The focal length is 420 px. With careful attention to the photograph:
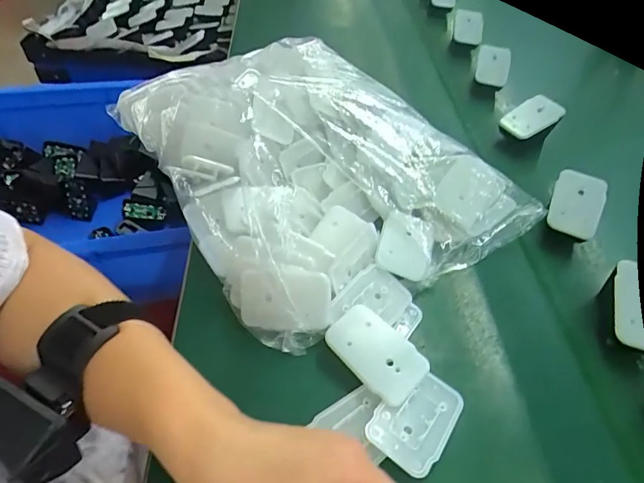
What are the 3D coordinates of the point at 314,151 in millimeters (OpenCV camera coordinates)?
(-7, -83, 394)

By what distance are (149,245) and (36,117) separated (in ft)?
1.266

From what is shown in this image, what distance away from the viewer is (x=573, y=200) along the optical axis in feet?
1.245

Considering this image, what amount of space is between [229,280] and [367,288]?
0.108 metres

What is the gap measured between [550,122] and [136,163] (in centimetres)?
63.0

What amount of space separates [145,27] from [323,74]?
0.638 meters

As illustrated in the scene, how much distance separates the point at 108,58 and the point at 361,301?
0.811m

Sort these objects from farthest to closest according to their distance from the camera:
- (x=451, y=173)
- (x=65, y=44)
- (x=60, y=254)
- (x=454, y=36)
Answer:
(x=65, y=44), (x=454, y=36), (x=451, y=173), (x=60, y=254)

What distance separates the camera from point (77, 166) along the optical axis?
0.731 m

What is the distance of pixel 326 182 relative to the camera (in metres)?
0.400

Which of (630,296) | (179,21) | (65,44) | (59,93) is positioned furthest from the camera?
(179,21)

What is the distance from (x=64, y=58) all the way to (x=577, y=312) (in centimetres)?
98.5

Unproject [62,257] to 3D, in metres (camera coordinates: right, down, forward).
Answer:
(-0.170, 0.010, 0.279)

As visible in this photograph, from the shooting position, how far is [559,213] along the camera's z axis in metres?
0.376

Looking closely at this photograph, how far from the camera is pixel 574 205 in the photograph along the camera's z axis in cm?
37.7

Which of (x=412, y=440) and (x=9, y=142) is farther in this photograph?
(x=9, y=142)

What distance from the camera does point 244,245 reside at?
33.0 centimetres

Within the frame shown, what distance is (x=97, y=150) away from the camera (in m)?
0.742

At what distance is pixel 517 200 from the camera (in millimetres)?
385

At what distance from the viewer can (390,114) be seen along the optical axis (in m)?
0.398

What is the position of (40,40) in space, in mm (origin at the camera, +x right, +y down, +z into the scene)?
(-556, -397, 837)

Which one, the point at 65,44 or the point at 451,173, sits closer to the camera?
the point at 451,173

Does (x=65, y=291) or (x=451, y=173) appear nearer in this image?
(x=65, y=291)
